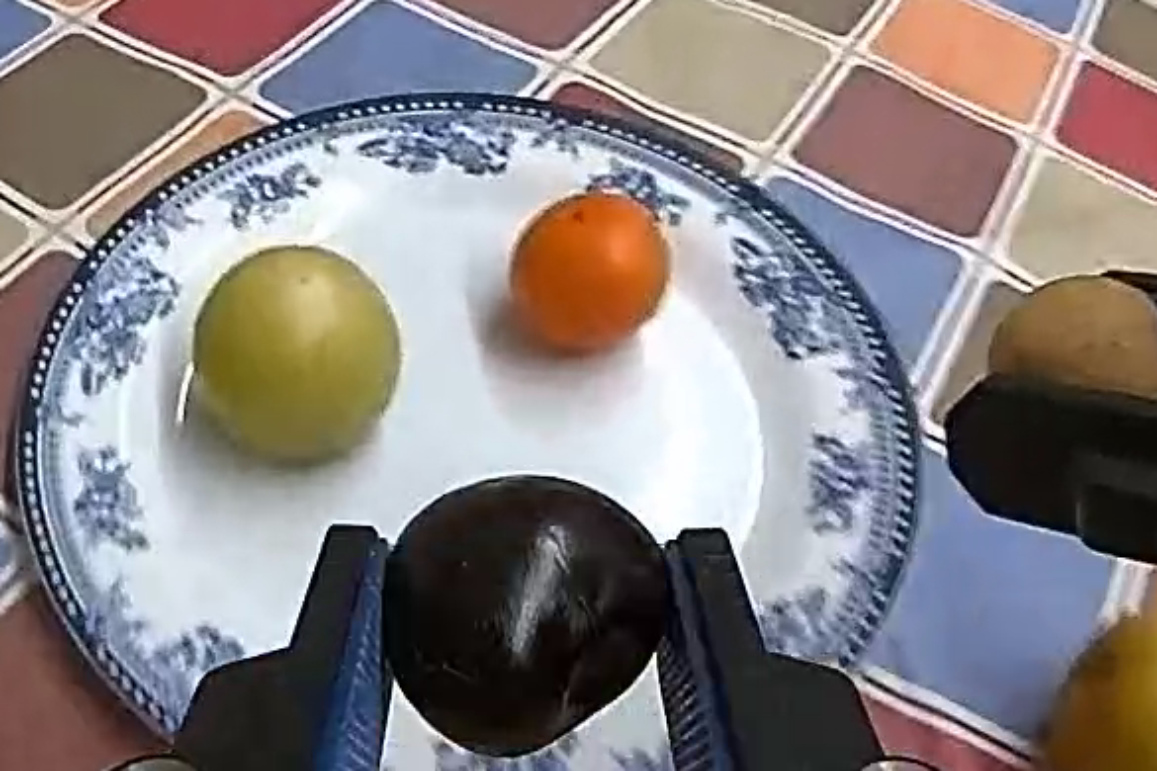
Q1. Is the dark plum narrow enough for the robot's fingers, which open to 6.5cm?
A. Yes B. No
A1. A.

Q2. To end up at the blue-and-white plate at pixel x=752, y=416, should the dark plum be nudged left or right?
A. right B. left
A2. A.

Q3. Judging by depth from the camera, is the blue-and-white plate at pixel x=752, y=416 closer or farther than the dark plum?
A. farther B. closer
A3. A.

